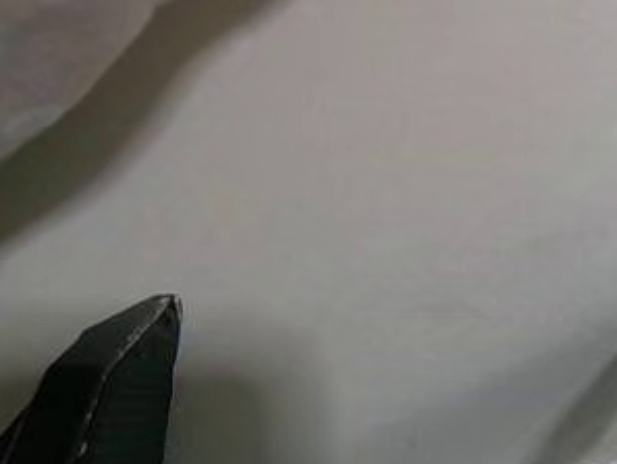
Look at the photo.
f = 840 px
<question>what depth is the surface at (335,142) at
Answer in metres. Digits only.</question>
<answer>0.126</answer>
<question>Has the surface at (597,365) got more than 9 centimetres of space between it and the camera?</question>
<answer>Yes.</answer>
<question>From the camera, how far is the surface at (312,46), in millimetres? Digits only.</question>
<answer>129</answer>
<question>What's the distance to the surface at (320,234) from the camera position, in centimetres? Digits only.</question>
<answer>12.3</answer>
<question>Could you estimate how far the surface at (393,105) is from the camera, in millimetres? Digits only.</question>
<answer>130</answer>
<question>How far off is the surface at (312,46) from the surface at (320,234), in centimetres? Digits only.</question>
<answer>2.9</answer>
